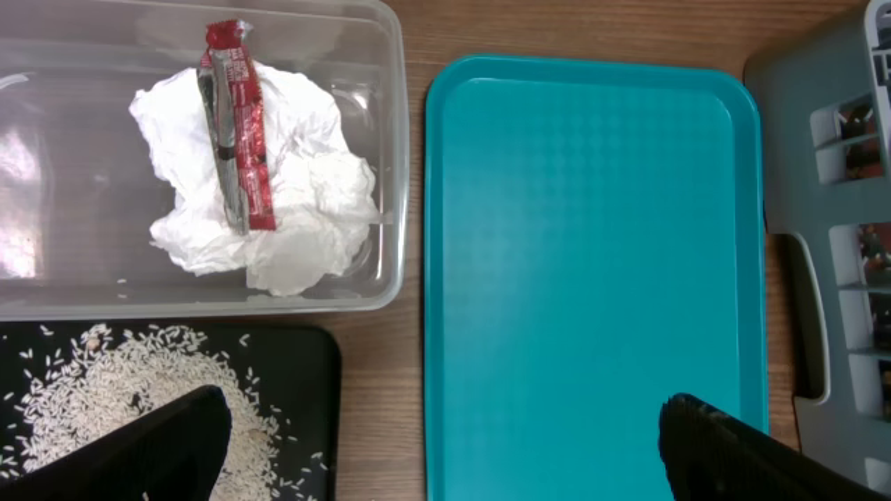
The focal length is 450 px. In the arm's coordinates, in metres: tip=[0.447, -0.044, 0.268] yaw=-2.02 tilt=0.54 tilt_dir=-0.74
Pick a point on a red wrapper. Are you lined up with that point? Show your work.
Red wrapper: pixel (227, 50)
Where the gripper would land: (387, 312)
Error right in the picture ≈ -0.095 m
Error up in the picture ≈ 0.154 m
Picture right, in the arm's axes = (cos(yaw), sin(yaw)) = (cos(-2.02), sin(-2.02)) = (-0.434, -0.901)
Picture up, in the arm's axes = (-sin(yaw), cos(yaw)) = (0.901, -0.434)
Move = error right * picture right + error up * picture up = -0.095 * (-0.434, -0.901) + 0.154 * (0.901, -0.434) = (0.180, 0.019) m
New position = tip + move = (0.447, -0.044) + (0.180, 0.019) = (0.627, -0.025) m
Distance to move = sqrt(0.180^2 + 0.019^2) = 0.181 m
Lined up (within 0.02 m)? 0.181 >= 0.02, so no
